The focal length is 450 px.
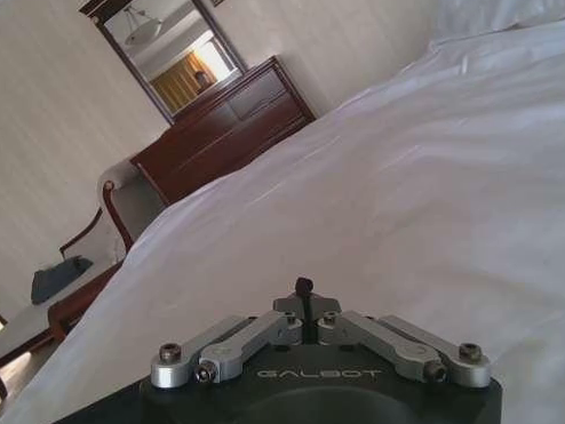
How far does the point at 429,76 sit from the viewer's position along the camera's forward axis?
3.021 feet

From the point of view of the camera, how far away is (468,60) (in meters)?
0.817

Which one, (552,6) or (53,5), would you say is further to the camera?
(53,5)

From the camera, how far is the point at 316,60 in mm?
3109

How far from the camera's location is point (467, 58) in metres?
0.828

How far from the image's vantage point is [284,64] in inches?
123.09

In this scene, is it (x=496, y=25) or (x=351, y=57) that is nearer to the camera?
(x=496, y=25)

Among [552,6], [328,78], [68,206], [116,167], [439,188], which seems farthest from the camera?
[68,206]

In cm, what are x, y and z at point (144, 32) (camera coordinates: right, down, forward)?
(-95.1, -124.0, 305.9)

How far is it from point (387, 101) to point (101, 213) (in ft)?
9.882

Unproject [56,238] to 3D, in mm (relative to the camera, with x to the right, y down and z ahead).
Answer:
(-1844, 215, 3647)

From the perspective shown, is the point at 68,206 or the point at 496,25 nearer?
the point at 496,25

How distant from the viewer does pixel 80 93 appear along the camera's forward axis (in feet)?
10.689

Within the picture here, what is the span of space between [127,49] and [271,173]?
2.594 meters

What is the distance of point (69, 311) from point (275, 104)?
5.650 feet

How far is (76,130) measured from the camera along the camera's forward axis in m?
3.352

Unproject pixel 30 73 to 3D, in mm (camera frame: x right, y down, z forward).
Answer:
(-1839, -1010, 3225)

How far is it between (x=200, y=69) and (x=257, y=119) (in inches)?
26.80

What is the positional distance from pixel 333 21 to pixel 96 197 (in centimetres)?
221.2

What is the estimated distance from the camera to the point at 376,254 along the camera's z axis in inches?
16.25

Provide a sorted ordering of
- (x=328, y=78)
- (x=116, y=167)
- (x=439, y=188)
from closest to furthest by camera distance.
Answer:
(x=439, y=188)
(x=116, y=167)
(x=328, y=78)

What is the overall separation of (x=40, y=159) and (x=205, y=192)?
106.80 inches

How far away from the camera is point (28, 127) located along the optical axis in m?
3.356
